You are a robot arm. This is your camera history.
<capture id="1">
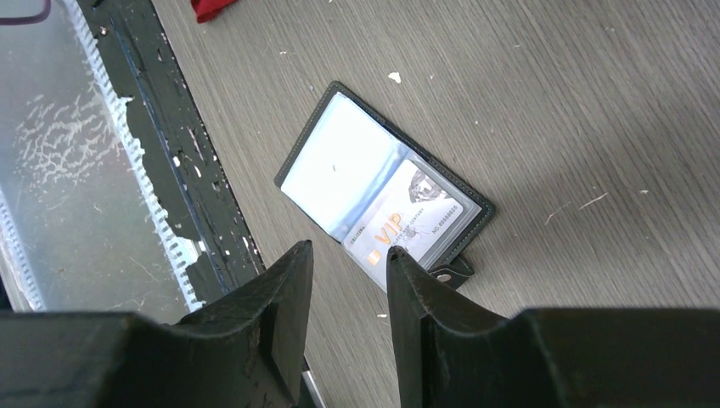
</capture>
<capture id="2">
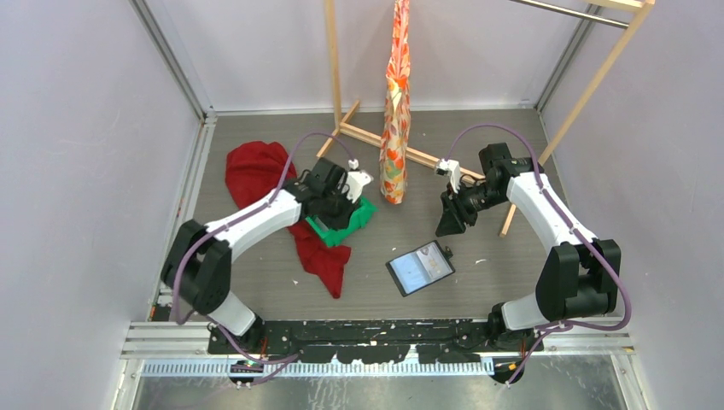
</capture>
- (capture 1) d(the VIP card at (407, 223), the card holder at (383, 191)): 2.9 centimetres
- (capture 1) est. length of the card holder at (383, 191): 15.8 centimetres
